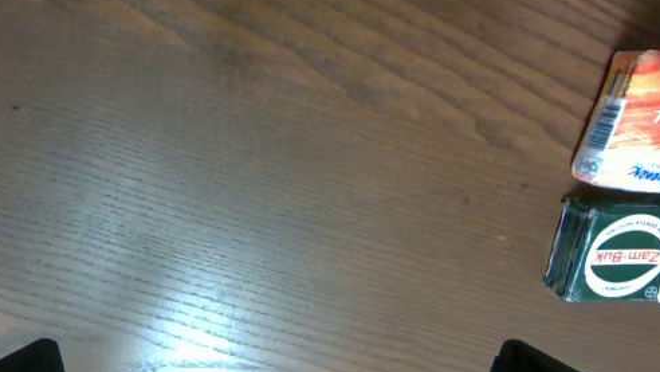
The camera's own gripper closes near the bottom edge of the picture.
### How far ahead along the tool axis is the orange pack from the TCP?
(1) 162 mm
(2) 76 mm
1

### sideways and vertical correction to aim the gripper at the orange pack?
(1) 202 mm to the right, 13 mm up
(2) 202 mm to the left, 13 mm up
1

